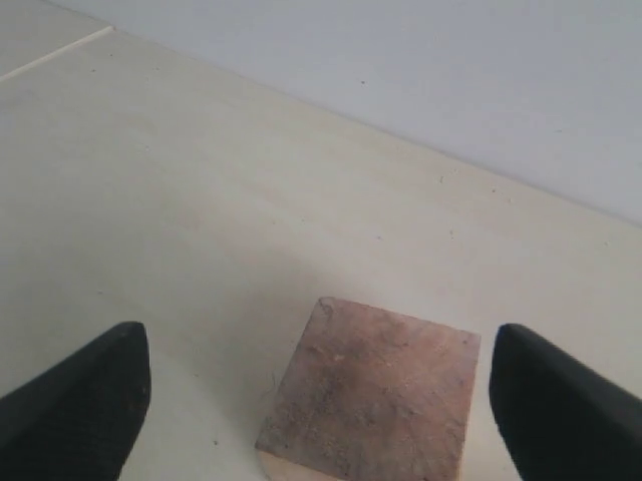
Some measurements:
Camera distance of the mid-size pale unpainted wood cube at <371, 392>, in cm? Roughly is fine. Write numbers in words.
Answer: Sixteen centimetres.
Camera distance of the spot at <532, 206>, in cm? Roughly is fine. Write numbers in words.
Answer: Thirty centimetres.
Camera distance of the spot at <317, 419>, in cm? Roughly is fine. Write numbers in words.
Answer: Fifteen centimetres.
